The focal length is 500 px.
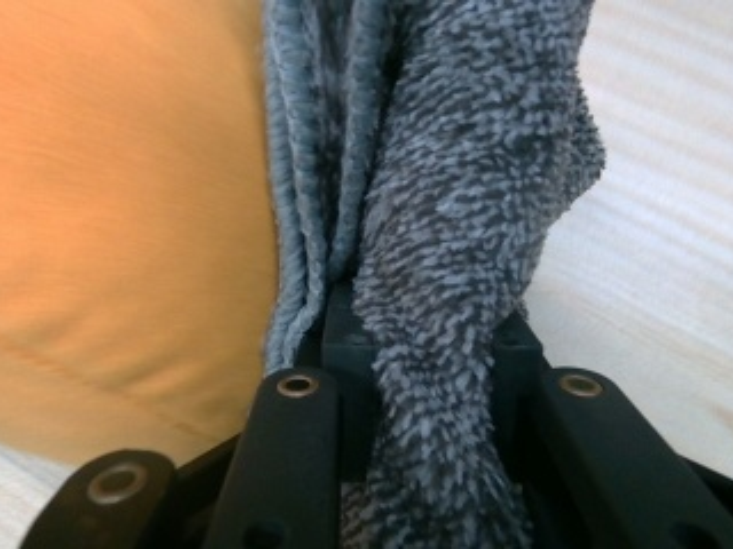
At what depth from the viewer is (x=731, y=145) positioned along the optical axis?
168 mm

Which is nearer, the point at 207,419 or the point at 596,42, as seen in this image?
the point at 207,419

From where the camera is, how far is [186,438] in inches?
5.77

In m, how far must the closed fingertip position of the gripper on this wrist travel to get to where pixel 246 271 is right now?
0.065

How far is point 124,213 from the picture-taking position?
0.158 metres

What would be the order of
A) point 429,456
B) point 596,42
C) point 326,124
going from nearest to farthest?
point 429,456
point 326,124
point 596,42

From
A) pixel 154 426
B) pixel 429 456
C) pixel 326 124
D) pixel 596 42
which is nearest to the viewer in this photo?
pixel 429 456

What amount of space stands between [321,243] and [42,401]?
0.111m

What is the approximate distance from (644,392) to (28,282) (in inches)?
7.46

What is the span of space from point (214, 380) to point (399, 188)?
0.096 metres

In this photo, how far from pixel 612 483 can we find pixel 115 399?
0.447 feet

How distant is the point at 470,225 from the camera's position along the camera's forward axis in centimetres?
7.6

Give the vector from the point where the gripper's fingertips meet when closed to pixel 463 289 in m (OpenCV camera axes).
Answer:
(0.006, -0.006, -0.037)

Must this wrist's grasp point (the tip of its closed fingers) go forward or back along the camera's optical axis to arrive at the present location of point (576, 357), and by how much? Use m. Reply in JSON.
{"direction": "forward", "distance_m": 0.043}

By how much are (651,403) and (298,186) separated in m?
0.130

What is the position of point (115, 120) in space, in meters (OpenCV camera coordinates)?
(-0.083, -0.051, 0.163)

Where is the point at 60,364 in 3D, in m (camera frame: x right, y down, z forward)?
(-0.090, 0.027, 0.145)

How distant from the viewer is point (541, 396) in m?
0.072

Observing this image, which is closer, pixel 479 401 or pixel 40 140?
pixel 479 401

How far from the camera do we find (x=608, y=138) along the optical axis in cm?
17.0

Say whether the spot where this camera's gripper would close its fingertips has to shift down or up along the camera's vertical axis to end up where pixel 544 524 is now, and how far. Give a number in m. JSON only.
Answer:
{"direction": "down", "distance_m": 0.026}

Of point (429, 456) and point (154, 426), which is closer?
point (429, 456)

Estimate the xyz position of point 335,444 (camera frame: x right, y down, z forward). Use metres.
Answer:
(-0.004, 0.021, 0.060)

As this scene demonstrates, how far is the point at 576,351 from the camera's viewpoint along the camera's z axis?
156 mm

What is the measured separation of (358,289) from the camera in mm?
85

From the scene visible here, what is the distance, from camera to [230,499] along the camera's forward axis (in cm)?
5.1

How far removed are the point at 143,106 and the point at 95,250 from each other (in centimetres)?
5.1
